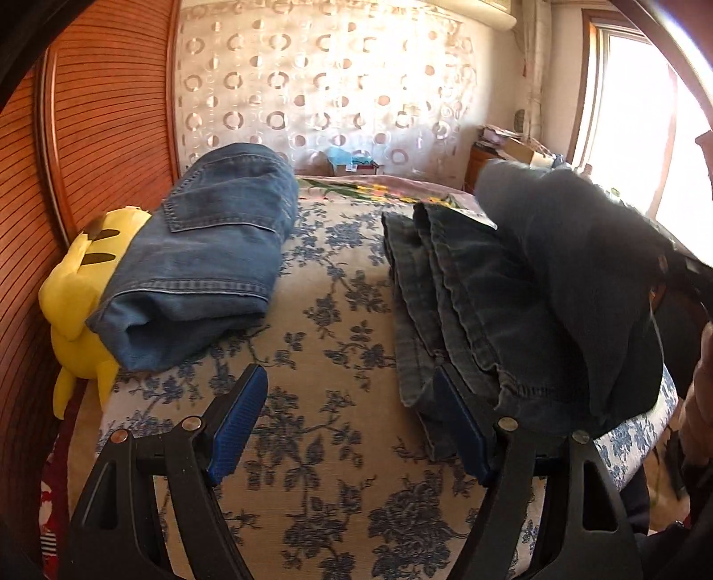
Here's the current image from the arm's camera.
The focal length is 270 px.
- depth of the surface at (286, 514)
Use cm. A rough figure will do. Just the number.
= 11
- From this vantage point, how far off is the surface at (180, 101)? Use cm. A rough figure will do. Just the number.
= 126
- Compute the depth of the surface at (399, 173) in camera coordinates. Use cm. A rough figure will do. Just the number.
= 191
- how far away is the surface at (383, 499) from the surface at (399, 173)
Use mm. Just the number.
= 2113
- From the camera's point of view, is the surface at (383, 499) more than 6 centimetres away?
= yes
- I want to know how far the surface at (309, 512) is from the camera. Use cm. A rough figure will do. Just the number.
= 11
